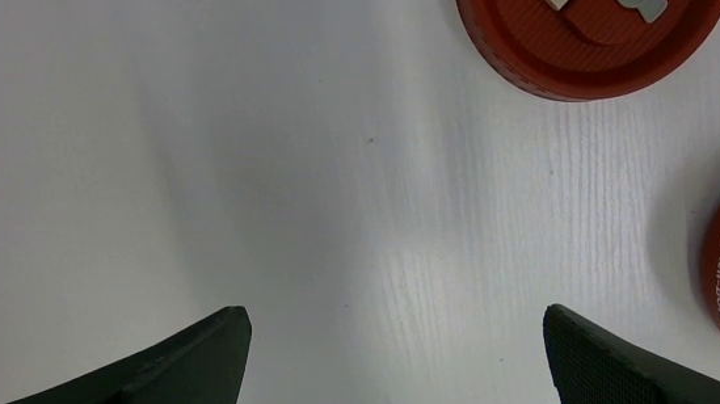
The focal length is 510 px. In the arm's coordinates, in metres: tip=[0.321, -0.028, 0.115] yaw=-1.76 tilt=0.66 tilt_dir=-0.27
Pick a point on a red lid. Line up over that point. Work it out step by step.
Red lid: pixel (581, 19)
Spot straight below the gripper: (381, 249)
Error right in the picture ≈ 0.082 m
Error up in the picture ≈ 0.098 m
Picture right, in the arm's axes = (cos(yaw), sin(yaw)) = (cos(-1.76), sin(-1.76)) = (-0.188, -0.982)
Picture up, in the arm's axes = (-sin(yaw), cos(yaw)) = (0.982, -0.188)
Move = error right × picture right + error up × picture up = 0.082 × (-0.188, -0.982) + 0.098 × (0.982, -0.188) = (0.081, -0.099) m
Goal = tip + move = (0.321, -0.028) + (0.081, -0.099) = (0.402, -0.127) m
Distance to move = √(0.081² + (-0.099)²) = 0.128 m
Already lined up (within 0.02 m)? 0.128 ≥ 0.02, so no
